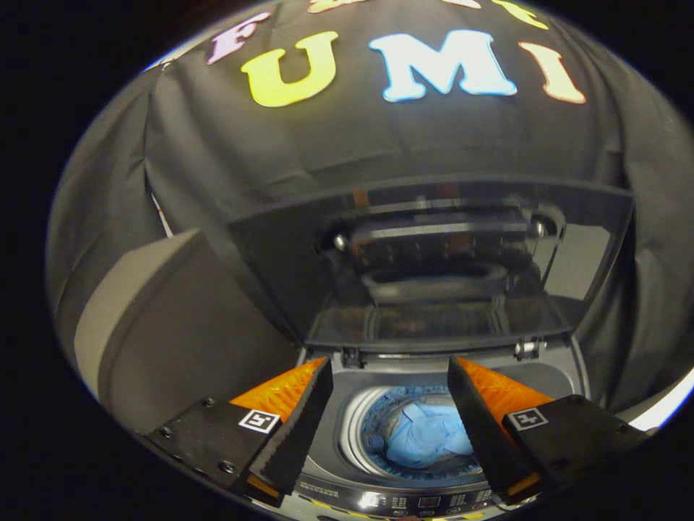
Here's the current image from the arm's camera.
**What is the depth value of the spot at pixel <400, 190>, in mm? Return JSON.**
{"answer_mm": 144}

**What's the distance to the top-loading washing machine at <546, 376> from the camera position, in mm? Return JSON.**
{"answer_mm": 173}

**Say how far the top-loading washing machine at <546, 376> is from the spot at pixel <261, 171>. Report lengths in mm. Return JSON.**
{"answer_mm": 866}

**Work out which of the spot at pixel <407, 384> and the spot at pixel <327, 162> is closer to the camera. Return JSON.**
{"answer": "spot at pixel <407, 384>"}

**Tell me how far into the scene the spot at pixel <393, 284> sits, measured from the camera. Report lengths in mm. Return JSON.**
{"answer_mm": 198}

